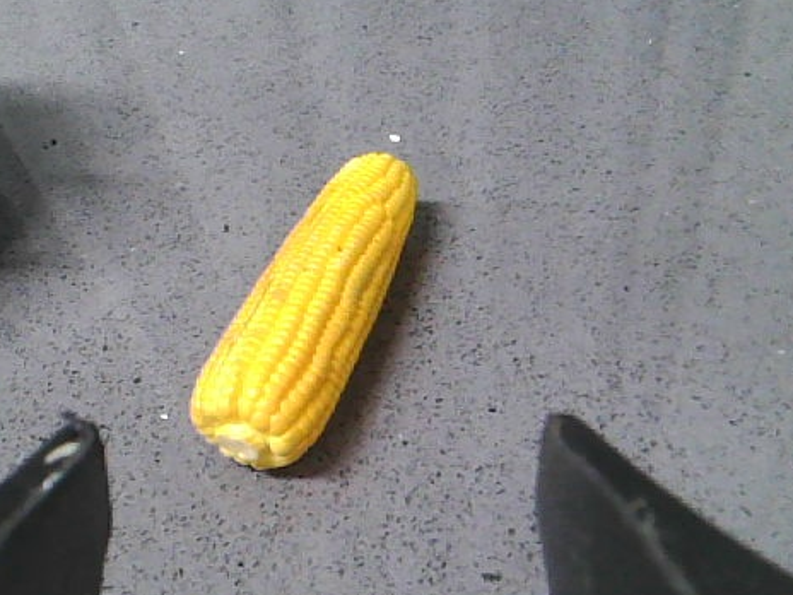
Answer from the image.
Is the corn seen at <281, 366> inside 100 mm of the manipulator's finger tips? No.
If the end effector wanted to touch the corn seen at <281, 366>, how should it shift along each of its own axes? 12 mm to the left, 72 mm down, 163 mm forward.
